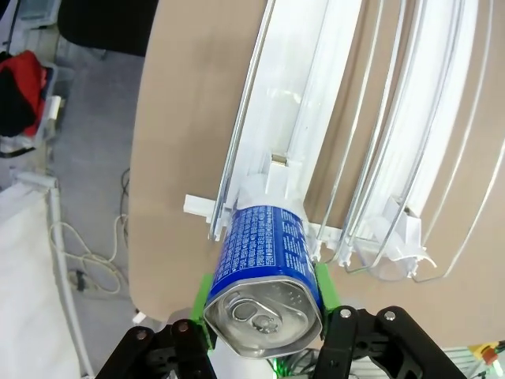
- Does a leftward nudge carry the dispenser at (379, 142) away from the centre or toward the centre of the image?
= toward the centre
- If you reflected this image in a mirror held along its side edge, would the reflection show the dispenser at (379, 142) to the right or left of the blue can at (267, 272)?
= left
- Pulled directly away from the camera, would the blue can at (267, 272) lead the way ahead of the dispenser at (379, 142)?
= no
